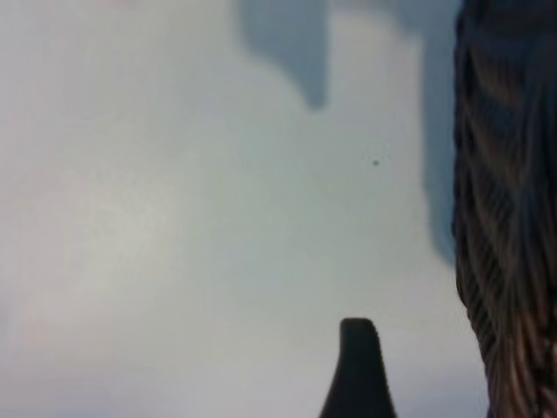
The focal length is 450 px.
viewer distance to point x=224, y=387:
0.27 m
